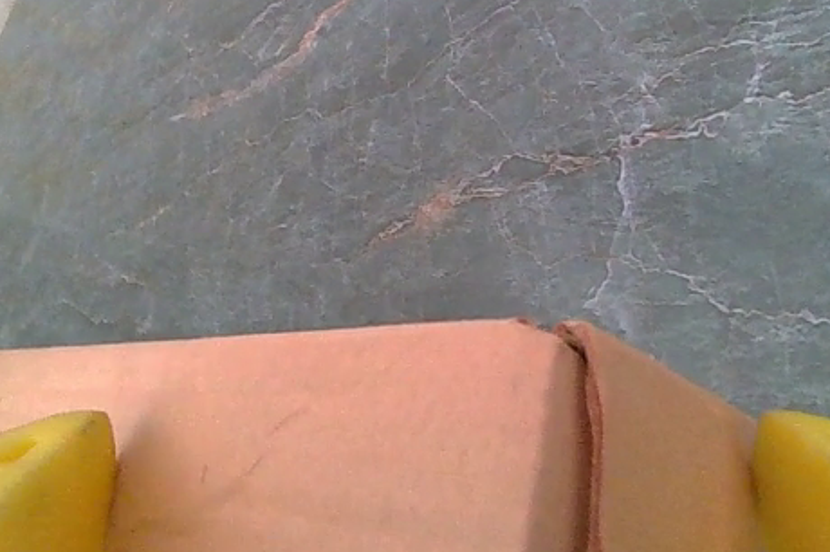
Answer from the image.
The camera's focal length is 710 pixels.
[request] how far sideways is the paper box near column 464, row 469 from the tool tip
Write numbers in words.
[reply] right three millimetres
